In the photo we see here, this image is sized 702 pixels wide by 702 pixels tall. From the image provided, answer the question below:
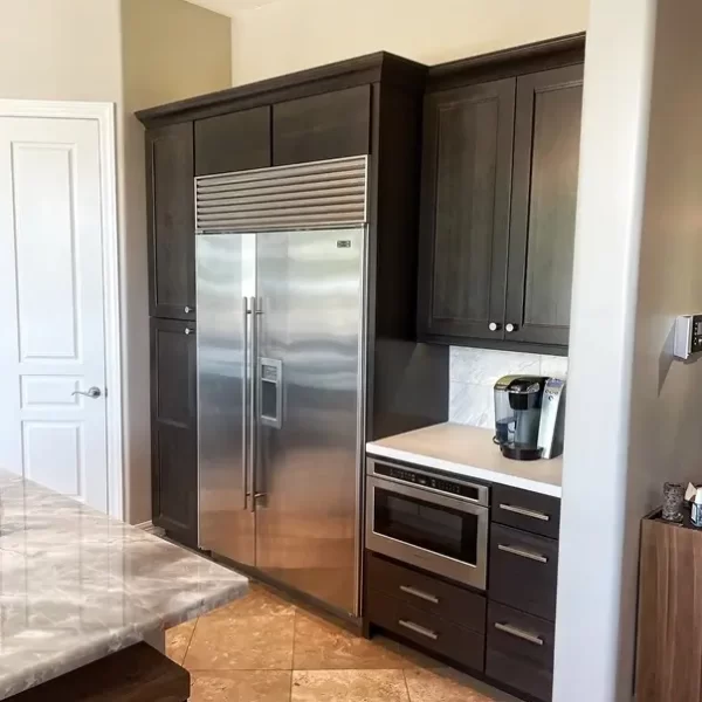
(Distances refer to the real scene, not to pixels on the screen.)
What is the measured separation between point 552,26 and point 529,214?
86cm

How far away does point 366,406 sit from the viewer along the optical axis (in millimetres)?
2949

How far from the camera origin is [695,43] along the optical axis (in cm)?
217

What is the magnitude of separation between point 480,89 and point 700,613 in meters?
1.97

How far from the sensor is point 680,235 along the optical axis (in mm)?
2258

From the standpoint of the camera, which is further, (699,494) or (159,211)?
(159,211)

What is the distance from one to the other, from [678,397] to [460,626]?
1.17 metres

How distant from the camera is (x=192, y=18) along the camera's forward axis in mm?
4129

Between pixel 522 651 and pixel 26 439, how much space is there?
283 cm

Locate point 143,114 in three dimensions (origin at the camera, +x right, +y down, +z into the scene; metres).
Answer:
(-1.10, -1.26, 3.86)

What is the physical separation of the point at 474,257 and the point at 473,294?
144mm

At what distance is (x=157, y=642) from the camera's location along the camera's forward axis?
166 cm

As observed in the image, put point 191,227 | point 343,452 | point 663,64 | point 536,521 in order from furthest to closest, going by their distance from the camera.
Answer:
1. point 191,227
2. point 343,452
3. point 536,521
4. point 663,64

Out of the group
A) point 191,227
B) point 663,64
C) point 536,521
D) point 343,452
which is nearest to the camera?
point 663,64

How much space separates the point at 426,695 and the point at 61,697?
1679mm

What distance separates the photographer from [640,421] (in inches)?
84.1

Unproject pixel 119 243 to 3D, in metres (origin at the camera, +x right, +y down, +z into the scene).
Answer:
(-1.25, -0.58, 3.93)

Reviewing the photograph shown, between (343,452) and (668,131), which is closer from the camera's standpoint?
(668,131)

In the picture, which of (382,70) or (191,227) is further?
(191,227)

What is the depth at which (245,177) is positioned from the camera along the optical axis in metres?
3.36

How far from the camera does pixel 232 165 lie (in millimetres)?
3451

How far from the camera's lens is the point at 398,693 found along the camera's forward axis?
2.74m

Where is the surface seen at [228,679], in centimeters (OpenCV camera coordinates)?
(-48, 128, 283)
